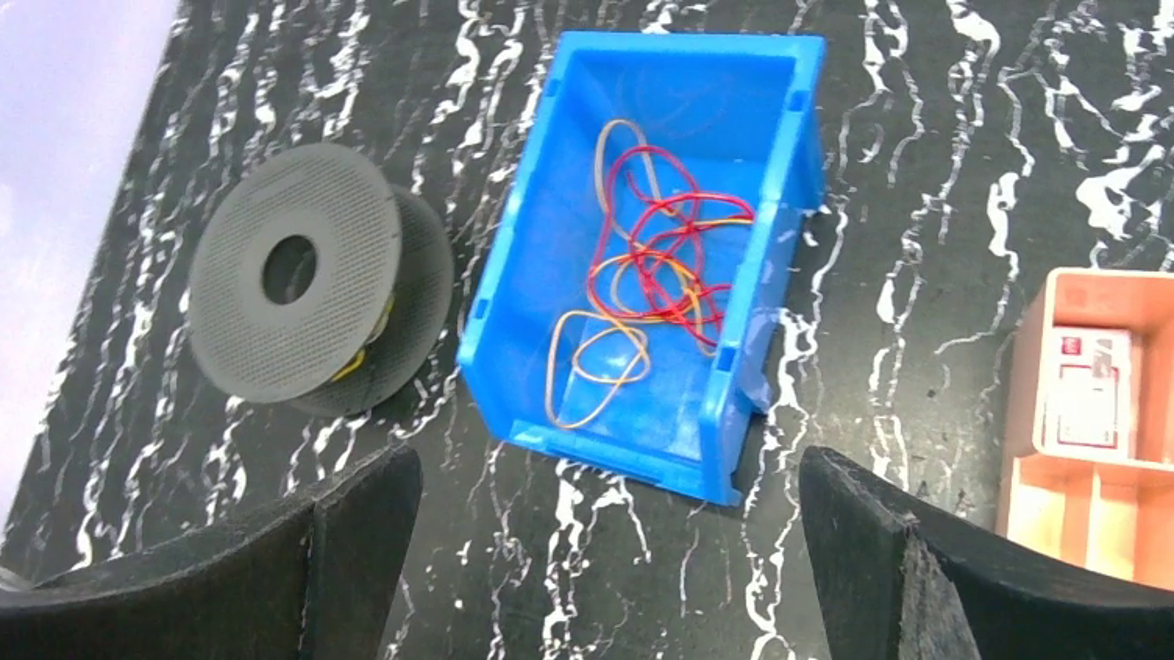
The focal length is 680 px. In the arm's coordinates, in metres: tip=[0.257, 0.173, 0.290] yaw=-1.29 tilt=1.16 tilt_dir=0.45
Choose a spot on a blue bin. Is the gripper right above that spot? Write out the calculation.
Blue bin: at (715, 92)
Where the gripper would land: (791, 520)
Offset right in the image ≈ -0.016 m
Offset up in the image ≈ 0.237 m
Image right, in the arm's axes = (cos(yaw), sin(yaw)) = (cos(-1.29), sin(-1.29)) = (0.277, -0.961)
Image up, in the arm's axes = (-sin(yaw), cos(yaw)) = (0.961, 0.277)
Move = offset right × image right + offset up × image up = -0.016 × (0.277, -0.961) + 0.237 × (0.961, 0.277) = (0.223, 0.081) m
Goal = tip + move = (0.257, 0.173) + (0.223, 0.081) = (0.480, 0.254) m
Length of the move = √(0.223² + 0.081²) = 0.237 m
Lined up (within 0.02 m)? 0.237 ≥ 0.02, so no
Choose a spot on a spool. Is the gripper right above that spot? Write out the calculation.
Spool: at (320, 273)
Where the gripper would land: (791, 520)
Offset right in the image ≈ -0.308 m
Offset up in the image ≈ 0.175 m
Image right, in the arm's axes = (cos(yaw), sin(yaw)) = (cos(-1.29), sin(-1.29)) = (0.277, -0.961)
Image up, in the arm's axes = (-sin(yaw), cos(yaw)) = (0.961, 0.277)
Move = offset right × image right + offset up × image up = -0.308 × (0.277, -0.961) + 0.175 × (0.961, 0.277) = (0.083, 0.344) m
Goal = tip + move = (0.257, 0.173) + (0.083, 0.344) = (0.340, 0.517) m
Length of the move = √(0.083² + 0.344²) = 0.354 m
Lined up (within 0.02 m)? 0.354 ≥ 0.02, so no
